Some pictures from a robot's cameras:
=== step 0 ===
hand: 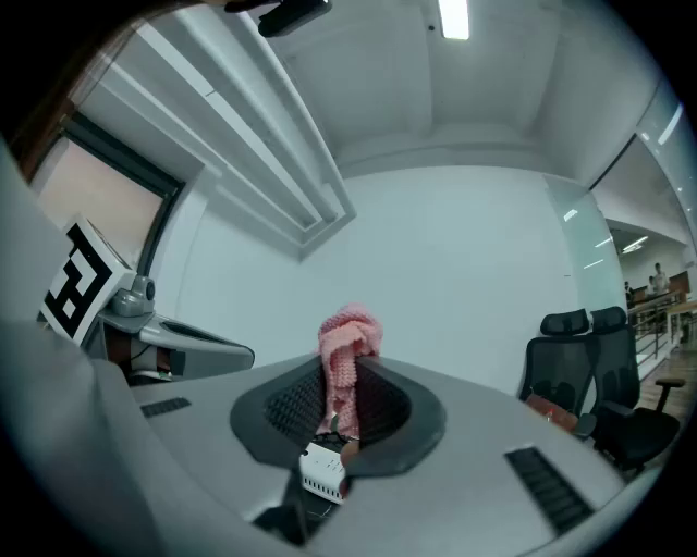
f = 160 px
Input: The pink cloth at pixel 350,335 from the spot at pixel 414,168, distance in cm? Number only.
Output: 184.9
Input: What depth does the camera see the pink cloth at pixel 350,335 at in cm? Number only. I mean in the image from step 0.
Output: 9.0
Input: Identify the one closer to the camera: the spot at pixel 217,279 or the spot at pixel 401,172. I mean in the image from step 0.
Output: spot at pixel 217,279
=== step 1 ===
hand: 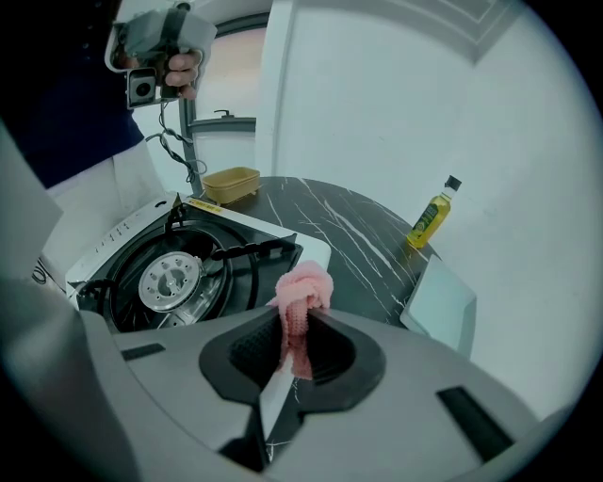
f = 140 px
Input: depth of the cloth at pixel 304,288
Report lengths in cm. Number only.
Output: 9.2
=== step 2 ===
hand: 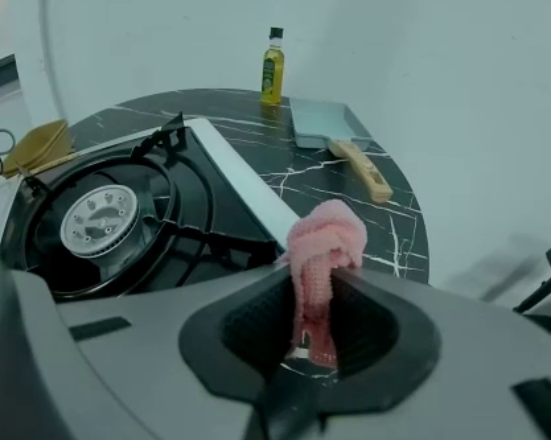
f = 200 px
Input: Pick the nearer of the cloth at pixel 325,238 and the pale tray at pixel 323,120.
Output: cloth
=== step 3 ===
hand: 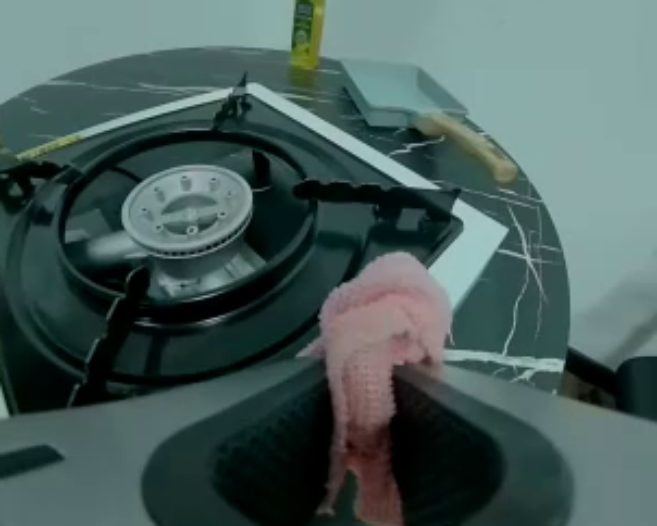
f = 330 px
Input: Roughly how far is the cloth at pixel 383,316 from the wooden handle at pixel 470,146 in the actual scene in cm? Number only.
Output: 27.9
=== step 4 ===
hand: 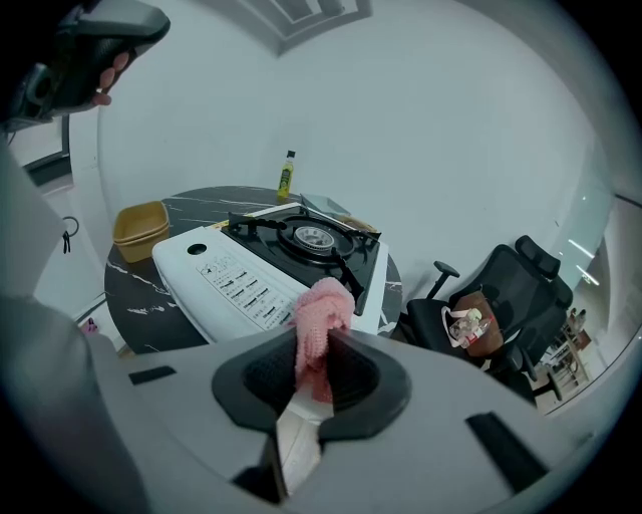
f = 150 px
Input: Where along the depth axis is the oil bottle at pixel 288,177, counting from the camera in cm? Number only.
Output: 63.8
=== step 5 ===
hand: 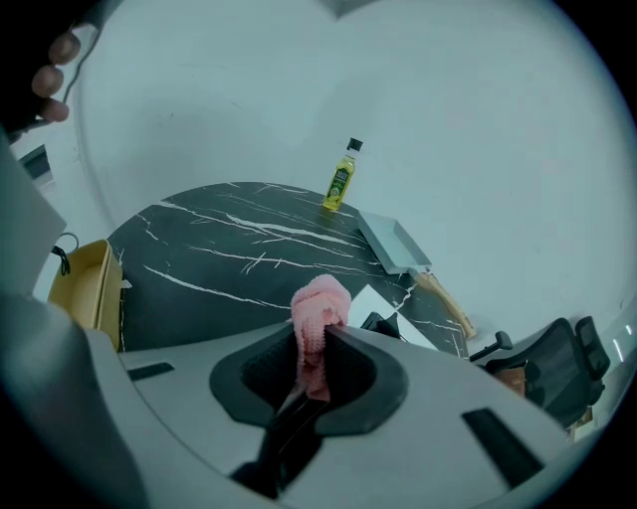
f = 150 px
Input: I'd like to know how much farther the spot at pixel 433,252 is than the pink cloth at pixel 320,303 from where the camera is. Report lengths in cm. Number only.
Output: 49.1
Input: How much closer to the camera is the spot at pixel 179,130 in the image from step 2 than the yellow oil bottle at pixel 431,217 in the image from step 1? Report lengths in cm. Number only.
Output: 7.1
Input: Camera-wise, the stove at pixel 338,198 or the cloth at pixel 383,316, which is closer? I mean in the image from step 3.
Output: cloth
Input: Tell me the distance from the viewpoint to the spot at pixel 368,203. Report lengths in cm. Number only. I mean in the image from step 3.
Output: 16.6
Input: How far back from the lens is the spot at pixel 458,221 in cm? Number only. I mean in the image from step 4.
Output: 72.5
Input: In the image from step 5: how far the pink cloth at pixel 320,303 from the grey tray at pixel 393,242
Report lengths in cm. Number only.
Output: 41.0
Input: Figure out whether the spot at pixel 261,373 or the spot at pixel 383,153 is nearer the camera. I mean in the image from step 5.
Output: spot at pixel 261,373
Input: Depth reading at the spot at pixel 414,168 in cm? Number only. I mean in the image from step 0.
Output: 141.2
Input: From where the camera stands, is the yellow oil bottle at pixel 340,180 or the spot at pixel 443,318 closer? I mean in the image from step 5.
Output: spot at pixel 443,318
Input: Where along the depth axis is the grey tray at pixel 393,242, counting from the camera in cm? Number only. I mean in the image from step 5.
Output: 42.7
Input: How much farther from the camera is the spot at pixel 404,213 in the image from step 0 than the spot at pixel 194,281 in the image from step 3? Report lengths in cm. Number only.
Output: 115.6
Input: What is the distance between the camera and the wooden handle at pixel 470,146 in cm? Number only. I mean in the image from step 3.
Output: 30.4
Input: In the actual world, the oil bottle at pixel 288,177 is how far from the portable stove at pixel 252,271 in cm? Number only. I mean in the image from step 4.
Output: 61.0
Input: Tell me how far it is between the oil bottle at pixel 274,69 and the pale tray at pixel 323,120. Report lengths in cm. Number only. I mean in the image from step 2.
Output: 19.6
